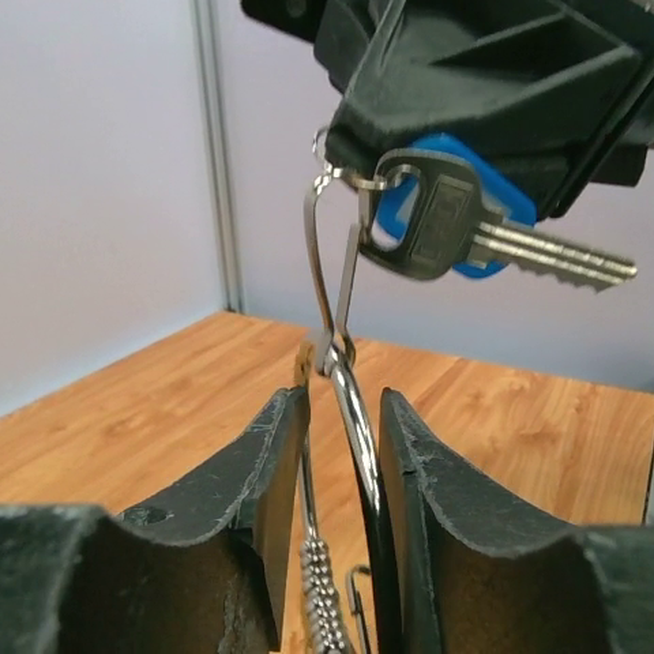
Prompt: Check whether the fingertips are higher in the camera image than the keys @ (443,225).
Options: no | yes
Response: no

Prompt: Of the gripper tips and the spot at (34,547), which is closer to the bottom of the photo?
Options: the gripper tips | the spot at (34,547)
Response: the spot at (34,547)

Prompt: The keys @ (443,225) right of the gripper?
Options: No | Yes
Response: Yes

